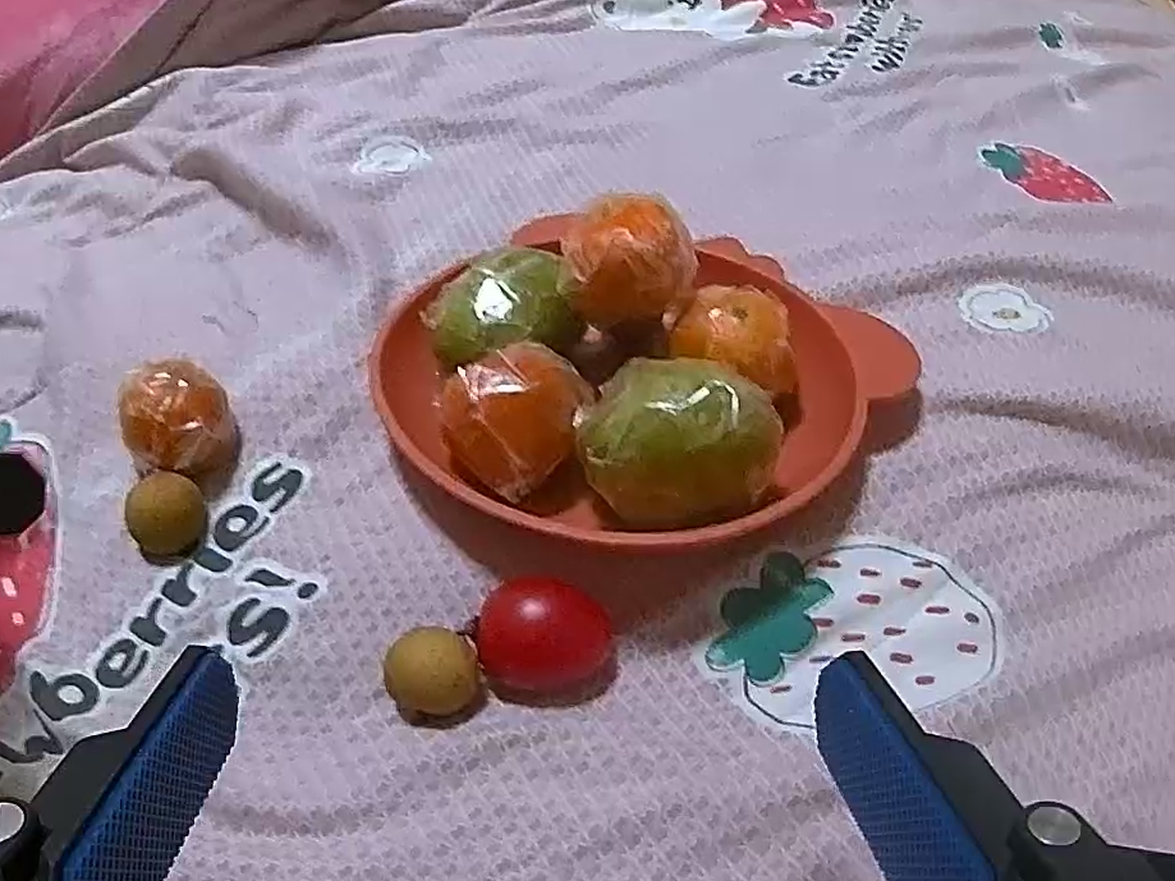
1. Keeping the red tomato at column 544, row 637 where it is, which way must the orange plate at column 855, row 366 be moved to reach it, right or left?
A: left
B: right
A
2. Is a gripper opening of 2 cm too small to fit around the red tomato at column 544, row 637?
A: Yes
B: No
A
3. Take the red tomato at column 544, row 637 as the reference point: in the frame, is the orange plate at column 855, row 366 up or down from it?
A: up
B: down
A
